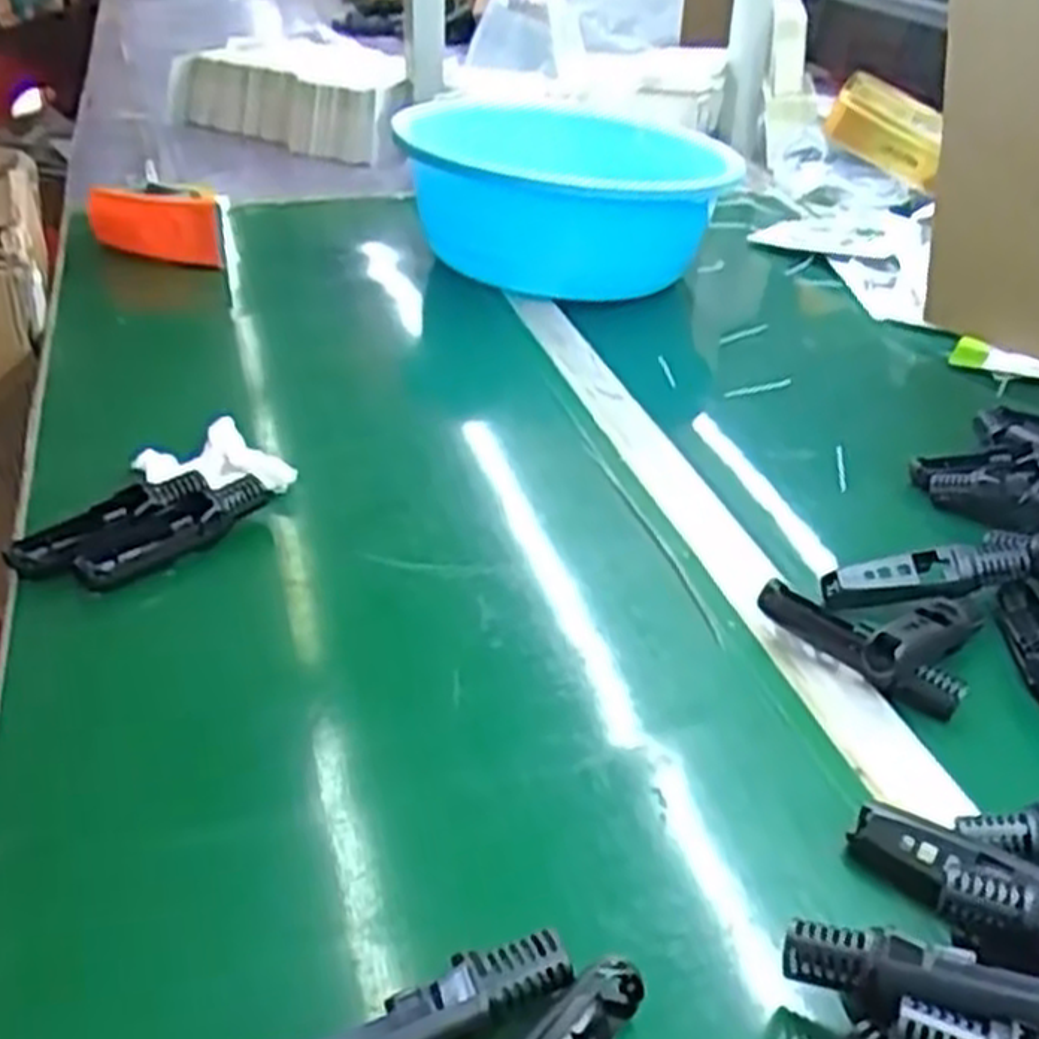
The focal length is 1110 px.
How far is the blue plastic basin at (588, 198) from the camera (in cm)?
113.5
